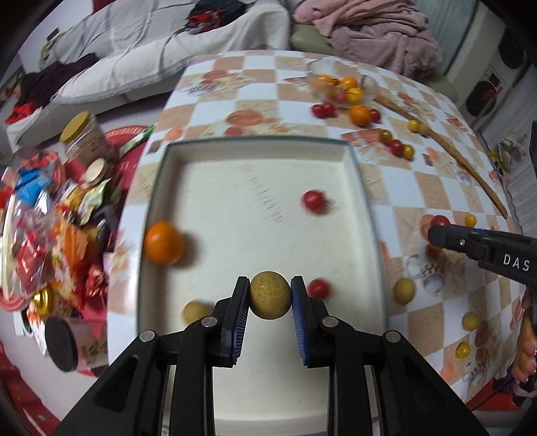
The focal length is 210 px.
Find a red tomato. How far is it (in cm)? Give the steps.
Pixel: (314, 200)
Edge pixels: (301, 201), (326, 201)
Size in pixels = 326 - 301 = 25 px
Actual size ~ 2.4 cm
Depth = focal length * actual size / size in pixels = 210 * 2.4 / 25 = 20.2 cm
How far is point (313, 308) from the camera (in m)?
0.090
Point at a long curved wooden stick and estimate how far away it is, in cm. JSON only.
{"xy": [385, 100], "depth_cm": 30.4}
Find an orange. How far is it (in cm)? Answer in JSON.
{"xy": [164, 246], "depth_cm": 15.9}
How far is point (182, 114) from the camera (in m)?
0.268
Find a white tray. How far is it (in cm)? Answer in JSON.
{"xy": [234, 194], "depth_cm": 21.3}
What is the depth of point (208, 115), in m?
0.266
